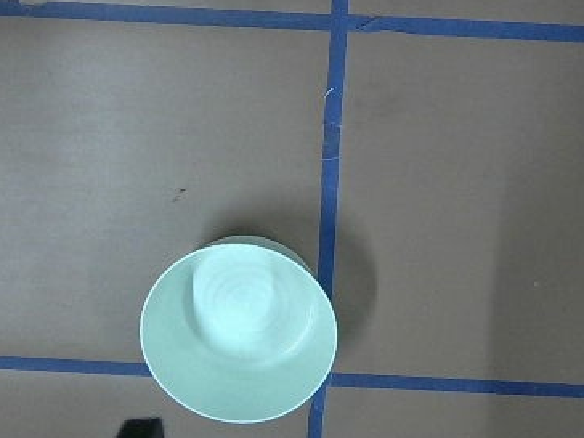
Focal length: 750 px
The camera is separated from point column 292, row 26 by 438 millimetres.
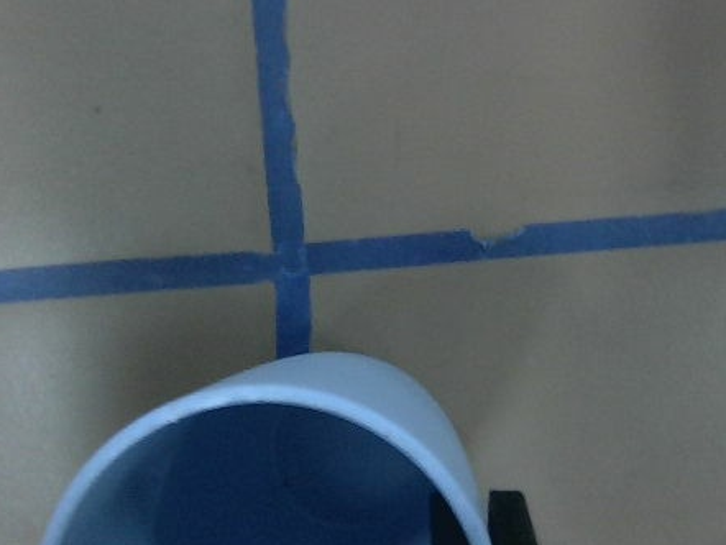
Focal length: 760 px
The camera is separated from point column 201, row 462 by 193 millimetres.
